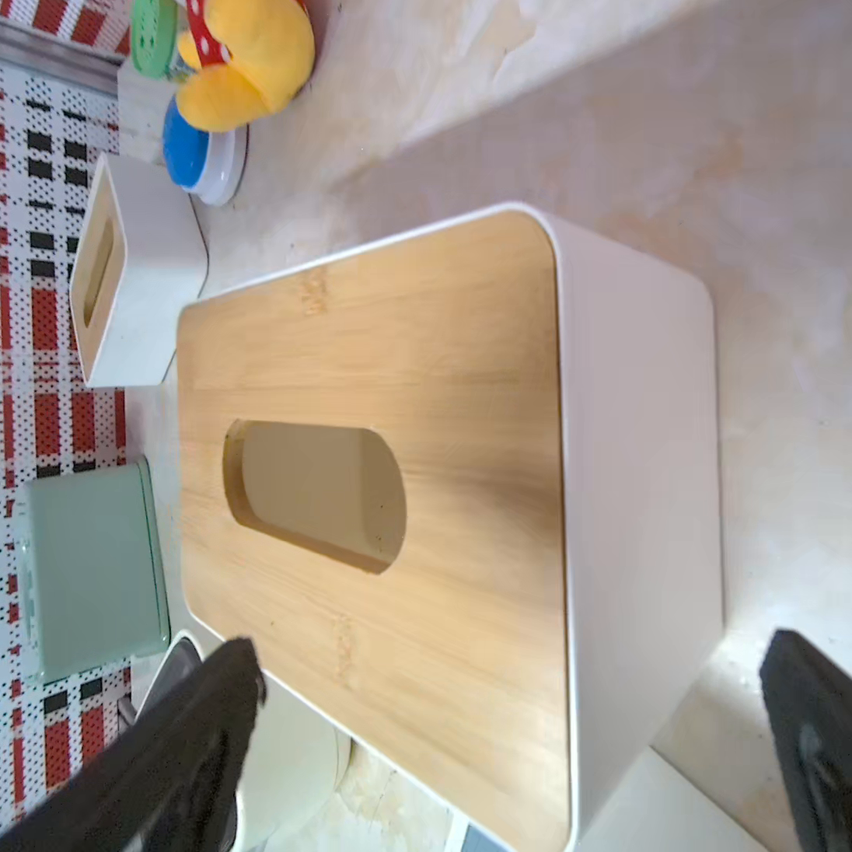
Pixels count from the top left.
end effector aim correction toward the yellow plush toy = Left: 14.1 cm and up: 11.5 cm
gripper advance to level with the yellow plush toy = 27.0 cm
